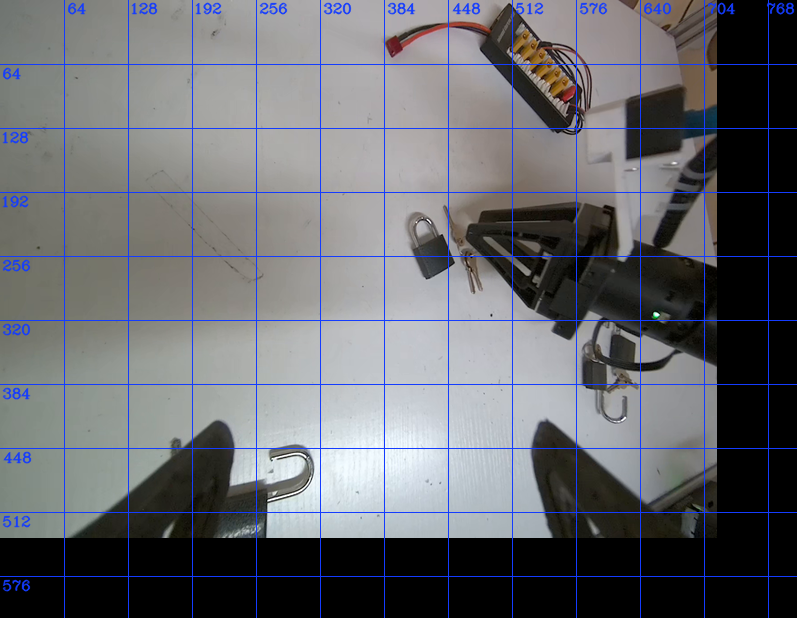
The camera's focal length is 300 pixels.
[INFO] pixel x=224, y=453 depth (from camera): 9.3 centimetres
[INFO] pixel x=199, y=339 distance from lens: 20.3 centimetres
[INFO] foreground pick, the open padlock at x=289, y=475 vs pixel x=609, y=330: the open padlock at x=289, y=475
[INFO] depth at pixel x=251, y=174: 22.7 centimetres
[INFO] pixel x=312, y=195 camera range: 24.1 centimetres
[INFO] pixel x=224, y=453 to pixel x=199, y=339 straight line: 12.6 centimetres
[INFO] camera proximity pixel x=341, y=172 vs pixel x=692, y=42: pixel x=341, y=172
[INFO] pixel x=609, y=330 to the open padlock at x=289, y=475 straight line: 39.0 centimetres
